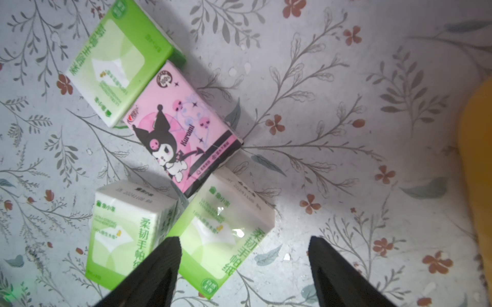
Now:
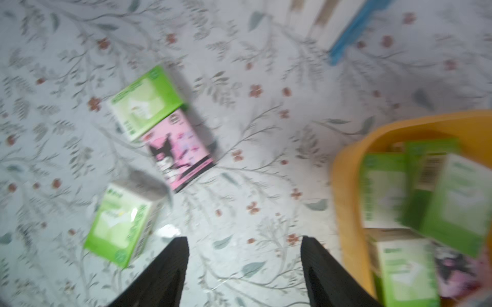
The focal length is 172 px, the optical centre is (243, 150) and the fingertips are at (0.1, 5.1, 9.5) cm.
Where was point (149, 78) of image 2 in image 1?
[113, 18]
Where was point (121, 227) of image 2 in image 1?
[124, 251]
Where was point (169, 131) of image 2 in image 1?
[159, 101]
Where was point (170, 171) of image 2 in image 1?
[172, 165]
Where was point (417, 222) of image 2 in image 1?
out of view
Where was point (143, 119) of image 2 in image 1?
[119, 88]
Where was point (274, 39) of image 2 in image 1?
out of view
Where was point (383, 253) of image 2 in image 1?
out of view
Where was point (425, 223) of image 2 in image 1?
out of view
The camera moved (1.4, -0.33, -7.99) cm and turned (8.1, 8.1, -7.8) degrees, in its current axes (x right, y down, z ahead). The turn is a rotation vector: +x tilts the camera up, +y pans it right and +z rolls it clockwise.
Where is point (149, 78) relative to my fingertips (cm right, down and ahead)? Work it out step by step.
Same point in image 1: (113, 18)
Lens distortion: small
Corrected for the turn = (113, 18) rotated by (-8.1, -8.1, 7.8) degrees = (106, 24)
Shift in y = 24 − 78 = -54 px
Pixels from centre = 24 − 150 = -126 px
Depth = (focal length × move down − pixels from centre × move ahead) / shift = (172 × (-0.33) − (-126) × (-7.99)) / (-54) = (-56.76 − 1006.74) / (-54) = -1063.5 / (-54) = 19.7 cm
Right of the camera ≈ -10.8 cm
Down from the camera ≈ -7.8 cm
From the fingertips = (right, down, depth) − fingertips = (-10.8, -7.8, 19.7) − (0.1, 5.1, 9.5) = (-10.9, -12.9, 10.2) cm
Between the fingers? no
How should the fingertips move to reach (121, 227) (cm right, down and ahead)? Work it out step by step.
Same point in image 1: (124, 251)
Lens distortion: small
Corrected for the turn = (124, 251) rotated by (-8.1, -8.1, 7.8) degrees = (50, 280)
Shift in x = 50 − 121 = -71 px
Pixels from centre = 50 − 243 = -193 px
Depth = (focal length × move right − pixels from centre × move ahead) / shift = (172 × 1.4 − (-193) × (-7.99)) / (-71) = (240.8 − 1542.07) / (-71) = -1301.27 / (-71) = 18.3 cm
Right of the camera ≈ -13.0 cm
Down from the camera ≈ 7.7 cm
From the fingertips = (right, down, depth) − fingertips = (-13.0, 7.7, 18.3) − (0.1, 5.1, 9.5) = (-13.1, 2.6, 8.8) cm
Between the fingers? no
